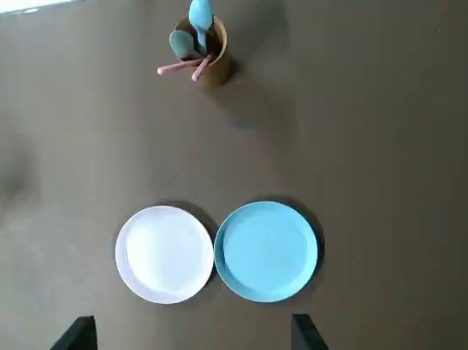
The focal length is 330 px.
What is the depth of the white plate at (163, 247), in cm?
62.0
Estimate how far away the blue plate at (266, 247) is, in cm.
59.2
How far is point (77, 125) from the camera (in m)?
0.622
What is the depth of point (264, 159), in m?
0.591
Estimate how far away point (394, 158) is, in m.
0.569
